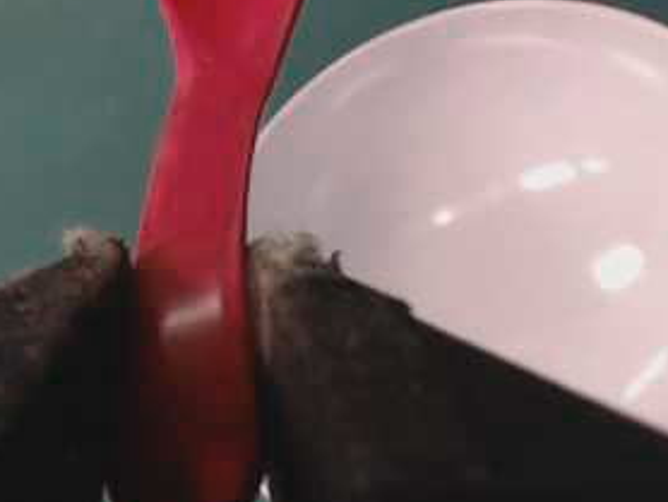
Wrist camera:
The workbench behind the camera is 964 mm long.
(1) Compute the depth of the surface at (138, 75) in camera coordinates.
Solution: Approximately 527 millimeters
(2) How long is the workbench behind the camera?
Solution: 964 mm
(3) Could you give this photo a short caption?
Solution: Gripper holding a red utensil beside a bowl
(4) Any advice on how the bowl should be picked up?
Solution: Grasp it gently by the rim
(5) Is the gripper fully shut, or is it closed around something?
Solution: Closed around a red object
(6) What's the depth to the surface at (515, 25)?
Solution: Approximately 409 millimeters
